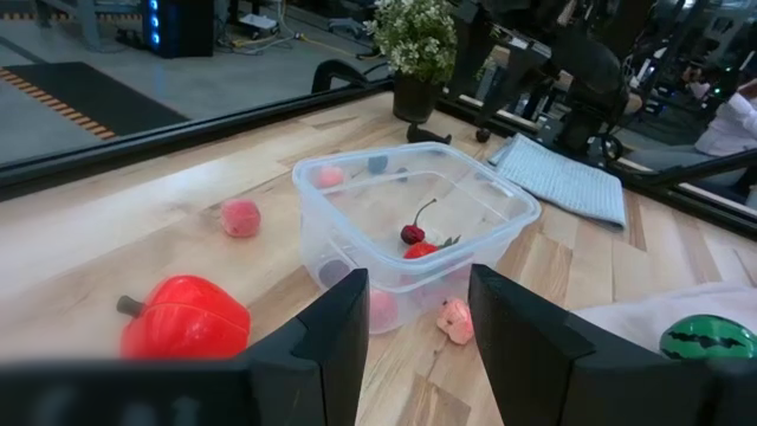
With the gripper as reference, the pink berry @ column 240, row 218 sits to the left.
